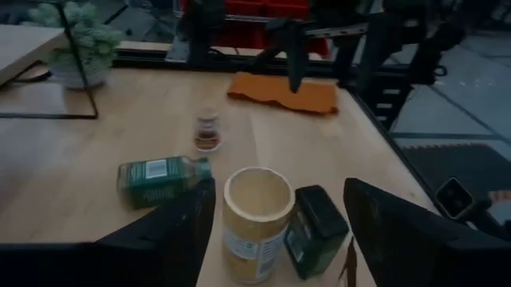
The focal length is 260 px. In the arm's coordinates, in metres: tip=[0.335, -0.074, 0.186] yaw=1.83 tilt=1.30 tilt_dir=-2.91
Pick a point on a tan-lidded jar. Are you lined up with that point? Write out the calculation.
Tan-lidded jar: at (255, 217)
Spot straight below the gripper: below the image
Offset right in the image: about -0.003 m
Offset up in the image: about 0.046 m
Image right, in the arm's axes = (cos(yaw), sin(yaw)) = (cos(1.83), sin(1.83)) = (-0.256, 0.967)
Image up, in the arm's axes = (-sin(yaw), cos(yaw)) = (-0.967, -0.256)
Move = offset right * image right + offset up * image up = -0.003 * (-0.256, 0.967) + 0.046 * (-0.967, -0.256) = (-0.044, -0.015) m
Goal = tip + move = (0.335, -0.074) + (-0.044, -0.015) = (0.291, -0.089) m
Distance to move = sqrt((-0.044)^2 + (-0.015)^2) = 0.046 m
Lined up (within 0.02 m)? 0.046 >= 0.02, so no
